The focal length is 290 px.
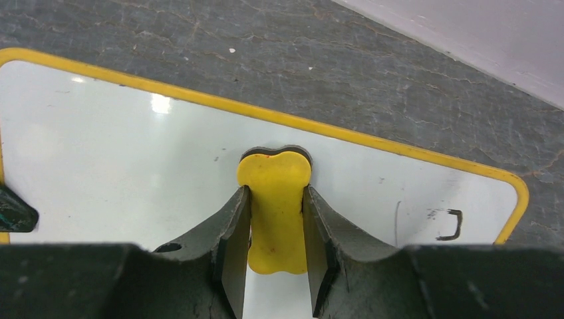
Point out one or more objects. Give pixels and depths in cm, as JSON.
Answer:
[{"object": "yellow bone-shaped eraser", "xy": [274, 206], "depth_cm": 14.3}]

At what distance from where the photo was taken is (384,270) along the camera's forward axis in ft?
0.142

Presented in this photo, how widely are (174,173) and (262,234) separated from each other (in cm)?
5.9

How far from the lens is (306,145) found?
6.05 inches

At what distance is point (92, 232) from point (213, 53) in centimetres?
24.4

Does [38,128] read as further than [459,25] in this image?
No

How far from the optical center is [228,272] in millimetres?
76

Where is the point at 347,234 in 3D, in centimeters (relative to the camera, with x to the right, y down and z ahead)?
(2.0, 2.2, 8.6)

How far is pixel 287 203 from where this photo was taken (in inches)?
5.62

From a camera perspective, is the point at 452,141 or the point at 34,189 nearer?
the point at 34,189

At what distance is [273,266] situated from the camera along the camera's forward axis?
0.509 ft

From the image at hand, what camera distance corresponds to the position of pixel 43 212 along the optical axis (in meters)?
0.167

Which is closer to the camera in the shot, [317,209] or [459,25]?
[317,209]

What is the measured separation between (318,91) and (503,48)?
0.271 metres

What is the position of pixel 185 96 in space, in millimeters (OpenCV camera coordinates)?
(-49, -33, 148)

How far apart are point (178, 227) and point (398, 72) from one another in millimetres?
336

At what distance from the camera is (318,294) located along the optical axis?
3.49 inches

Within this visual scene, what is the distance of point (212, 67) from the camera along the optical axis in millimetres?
335
